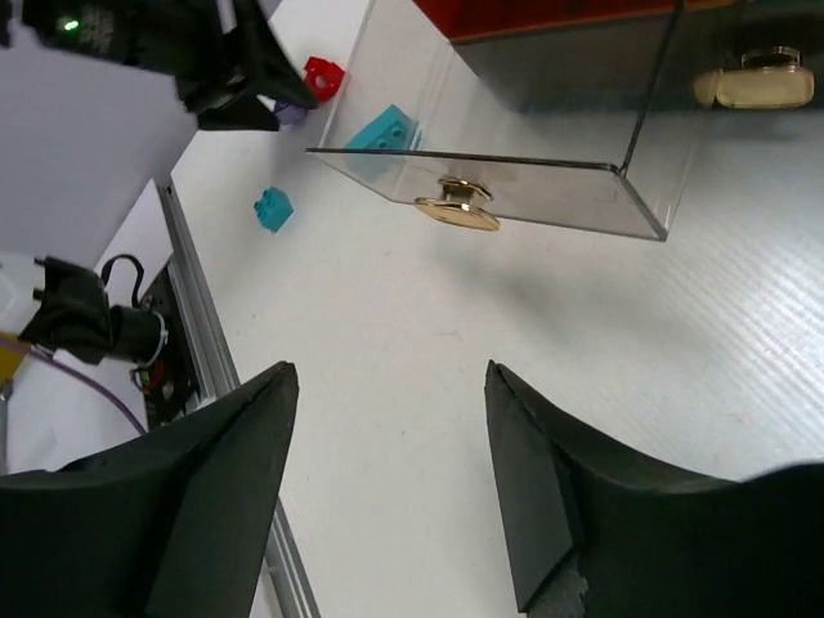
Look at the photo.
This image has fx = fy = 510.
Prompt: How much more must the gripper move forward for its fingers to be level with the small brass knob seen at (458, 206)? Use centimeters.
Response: 8.9 centimeters

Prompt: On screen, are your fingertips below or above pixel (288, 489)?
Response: above

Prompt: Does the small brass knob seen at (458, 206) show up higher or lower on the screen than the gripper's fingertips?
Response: higher

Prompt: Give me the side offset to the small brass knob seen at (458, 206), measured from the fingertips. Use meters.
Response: right 0.025 meters

